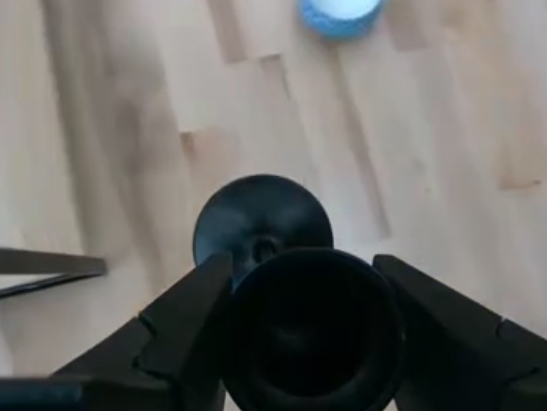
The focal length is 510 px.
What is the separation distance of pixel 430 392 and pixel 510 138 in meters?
0.354

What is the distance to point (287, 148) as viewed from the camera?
373mm

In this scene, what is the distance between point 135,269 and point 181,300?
0.283 metres

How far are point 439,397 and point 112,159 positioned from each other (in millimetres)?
324

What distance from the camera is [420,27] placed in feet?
1.300

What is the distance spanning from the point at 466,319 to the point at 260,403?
0.037 meters

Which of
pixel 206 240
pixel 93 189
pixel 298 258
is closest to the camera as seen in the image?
pixel 298 258

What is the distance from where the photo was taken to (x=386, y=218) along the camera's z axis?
37.0cm

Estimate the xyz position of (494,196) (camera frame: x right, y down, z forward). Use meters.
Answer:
(0.163, -0.007, 0.380)

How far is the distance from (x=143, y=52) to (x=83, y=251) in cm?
15.8

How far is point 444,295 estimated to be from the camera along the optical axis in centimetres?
8.6

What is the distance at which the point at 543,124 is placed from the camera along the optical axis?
392 mm

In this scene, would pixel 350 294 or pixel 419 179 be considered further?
pixel 419 179

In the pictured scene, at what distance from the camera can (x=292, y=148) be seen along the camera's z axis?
373 mm

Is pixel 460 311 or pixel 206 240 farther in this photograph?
pixel 206 240

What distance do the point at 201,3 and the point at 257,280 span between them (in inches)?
13.46

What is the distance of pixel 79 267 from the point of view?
28.3 cm

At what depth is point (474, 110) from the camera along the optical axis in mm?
389

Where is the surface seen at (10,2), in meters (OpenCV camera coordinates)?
(-0.177, -0.136, 0.328)

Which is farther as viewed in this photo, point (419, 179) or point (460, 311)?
point (419, 179)

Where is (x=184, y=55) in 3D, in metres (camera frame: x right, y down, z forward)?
(-0.068, -0.113, 0.377)

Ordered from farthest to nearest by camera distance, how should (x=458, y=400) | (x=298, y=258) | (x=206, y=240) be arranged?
1. (x=206, y=240)
2. (x=298, y=258)
3. (x=458, y=400)

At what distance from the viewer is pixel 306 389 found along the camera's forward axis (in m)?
0.091
